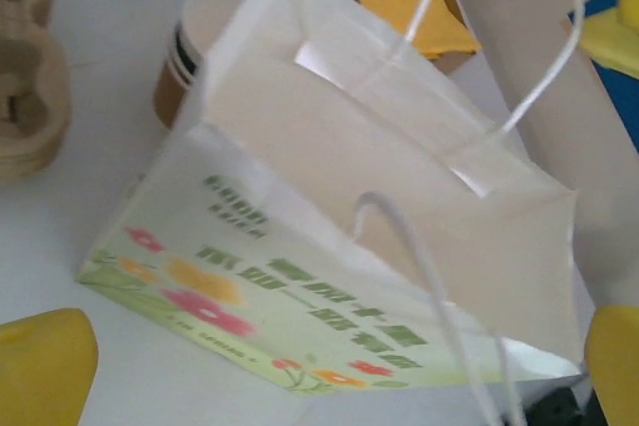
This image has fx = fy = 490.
Determine whether the paper bag seen at x=362, y=93 is within 300 mm of the end-effector fingertips.
Answer: yes
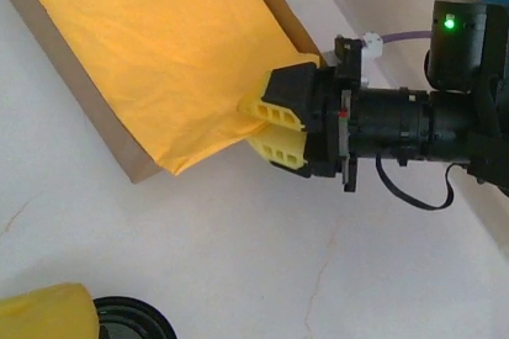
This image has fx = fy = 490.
Determine whether the shallow cardboard box seen at x=137, y=164 is within 200 mm of the end-effector fingertips.
Answer: no
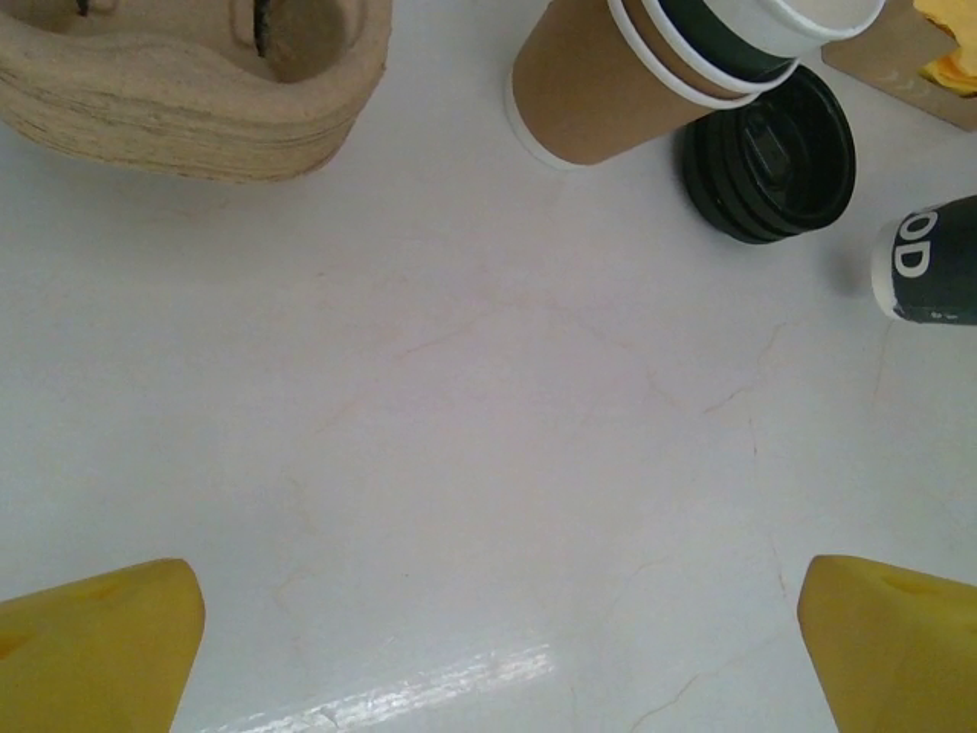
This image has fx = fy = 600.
Determine whether the cup seen at x=924, y=255 is within 660 mm of the end-effector fingertips.
Answer: yes
